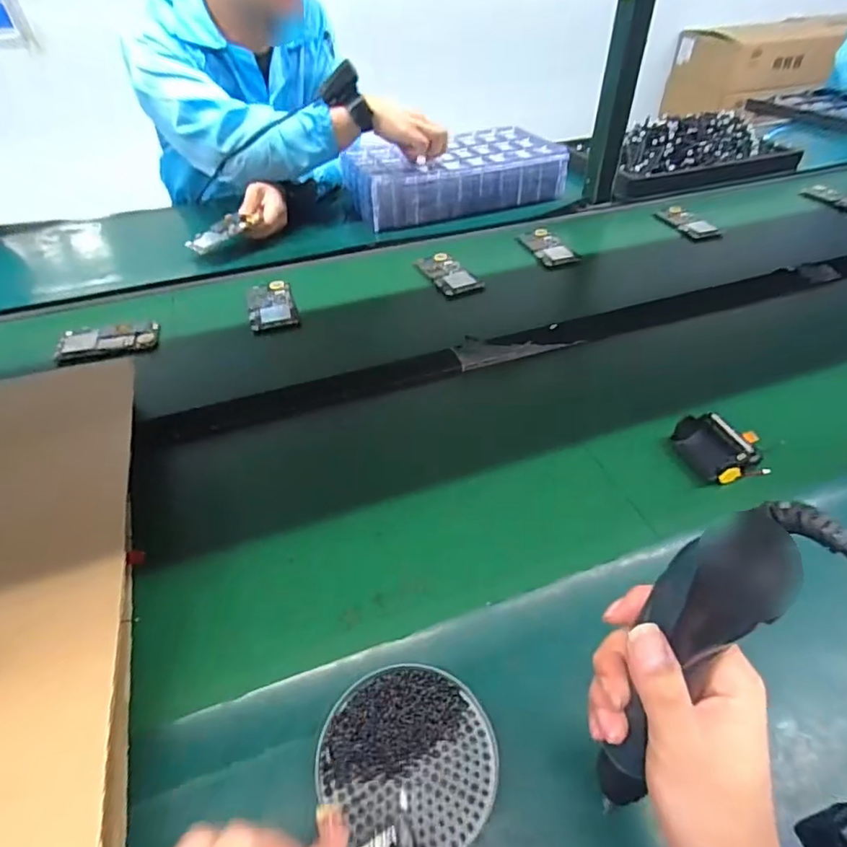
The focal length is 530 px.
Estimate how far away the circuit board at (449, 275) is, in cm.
83.2
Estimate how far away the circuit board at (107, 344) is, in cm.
70.8
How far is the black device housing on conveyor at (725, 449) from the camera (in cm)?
54.2
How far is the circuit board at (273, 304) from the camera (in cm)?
77.4
